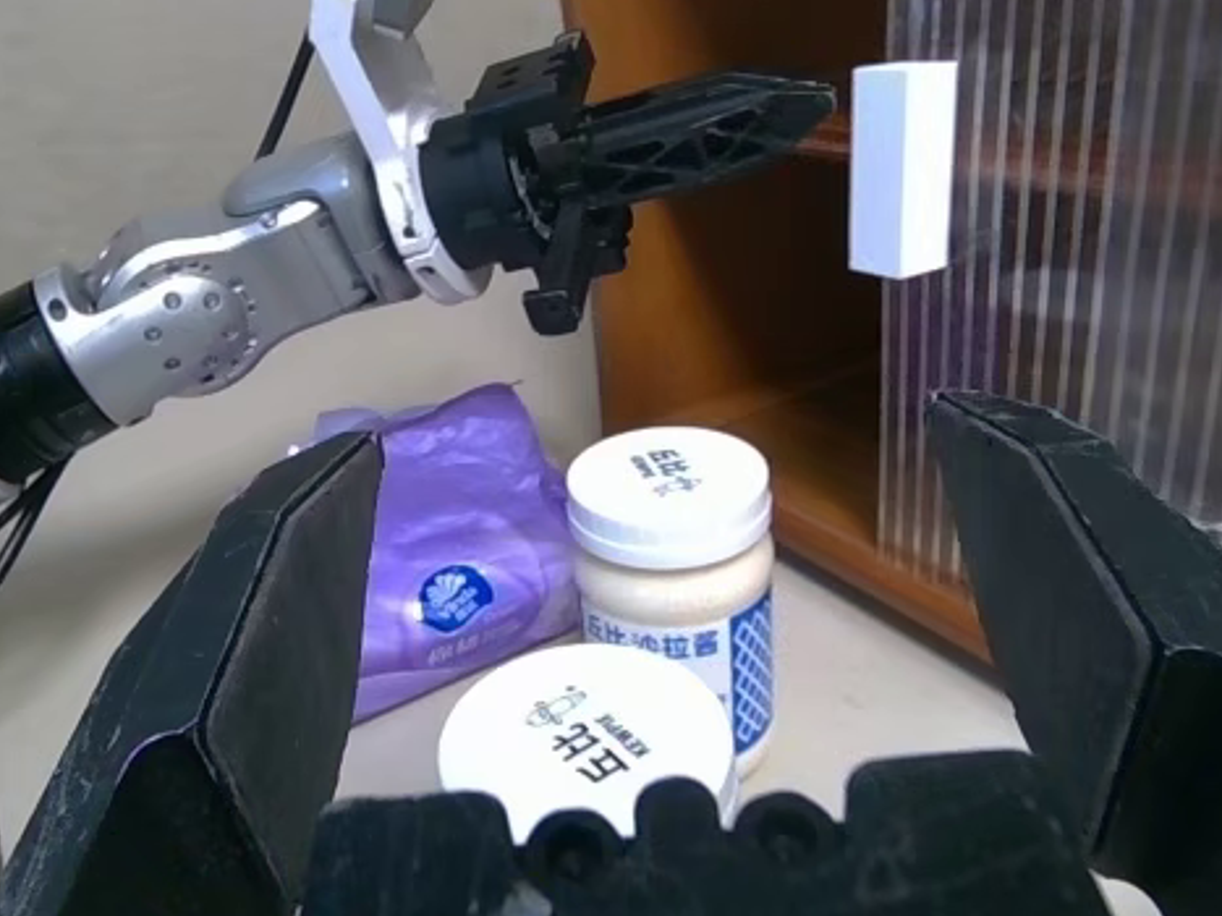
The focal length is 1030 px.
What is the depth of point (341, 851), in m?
0.06
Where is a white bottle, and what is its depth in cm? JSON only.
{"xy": [671, 503], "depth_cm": 26.1}
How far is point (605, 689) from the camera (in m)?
0.20
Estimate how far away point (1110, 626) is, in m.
0.07
